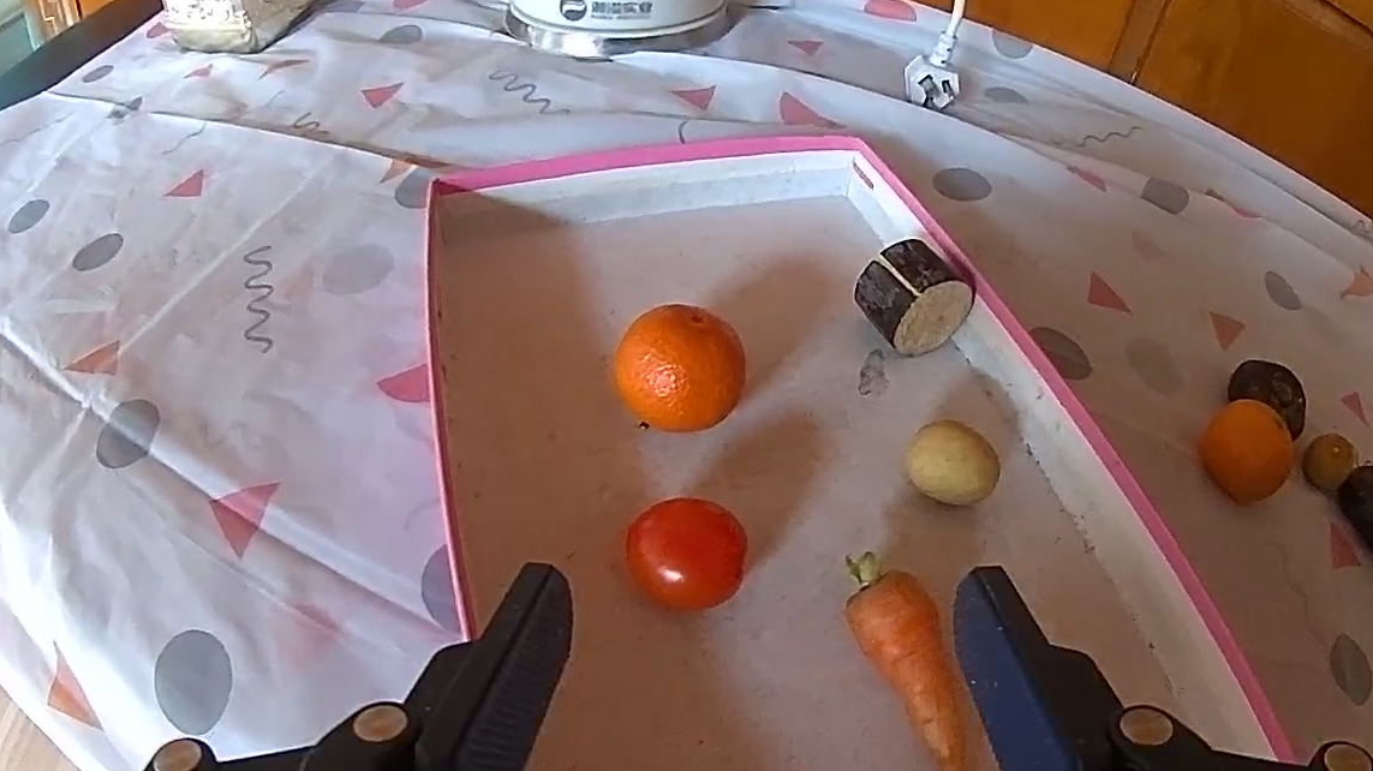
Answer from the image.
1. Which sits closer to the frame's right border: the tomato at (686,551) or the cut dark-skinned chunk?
the cut dark-skinned chunk
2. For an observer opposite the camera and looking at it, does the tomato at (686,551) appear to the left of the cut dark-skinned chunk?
no
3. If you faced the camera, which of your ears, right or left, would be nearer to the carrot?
left
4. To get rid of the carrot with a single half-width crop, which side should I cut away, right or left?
right
